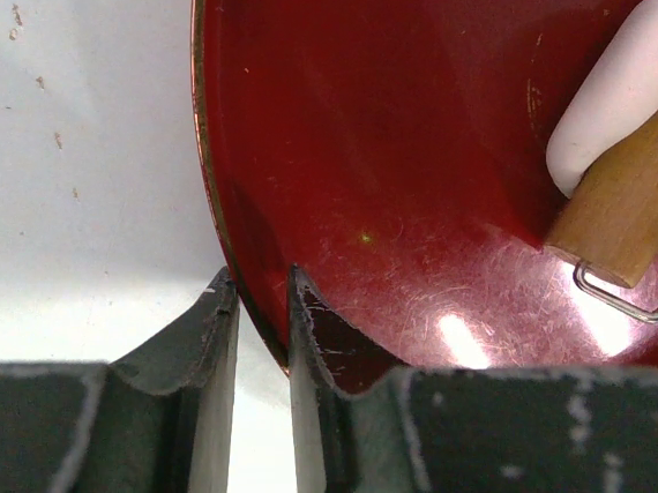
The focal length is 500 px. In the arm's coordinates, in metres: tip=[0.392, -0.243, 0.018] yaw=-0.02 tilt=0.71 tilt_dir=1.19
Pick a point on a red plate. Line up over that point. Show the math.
Red plate: at (396, 53)
Going straight down, the gripper lands at: (263, 279)
Offset right in the image ≈ 0.041 m
Offset up in the image ≈ 0.066 m
Image right, in the arm's axes = (cos(yaw), sin(yaw)) = (cos(-0.02), sin(-0.02)) = (1.000, -0.020)
Image up, in the arm's axes = (-sin(yaw), cos(yaw)) = (0.020, 1.000)
Move = offset right * image right + offset up * image up = 0.041 * (1.000, -0.020) + 0.066 * (0.020, 1.000) = (0.042, 0.065) m
Goal = tip + move = (0.392, -0.243) + (0.042, 0.065) = (0.434, -0.178) m
Length of the move = sqrt(0.042^2 + 0.065^2) = 0.077 m
Lined up before the move (within 0.02 m)? 0.077 >= 0.02, so no
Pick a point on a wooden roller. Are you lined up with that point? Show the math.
Wooden roller: at (641, 184)
Going straight down, the gripper lands at: (263, 279)
Offset right in the image ≈ 0.115 m
Offset up in the image ≈ 0.026 m
Image right, in the arm's axes = (cos(yaw), sin(yaw)) = (cos(-0.02), sin(-0.02)) = (1.000, -0.020)
Image up, in the arm's axes = (-sin(yaw), cos(yaw)) = (0.020, 1.000)
Move = offset right * image right + offset up * image up = 0.115 * (1.000, -0.020) + 0.026 * (0.020, 1.000) = (0.116, 0.024) m
Goal = tip + move = (0.392, -0.243) + (0.116, 0.024) = (0.508, -0.219) m
Length of the move = sqrt(0.116^2 + 0.024^2) = 0.118 m
Lined up (within 0.02 m)? 0.118 >= 0.02, so no
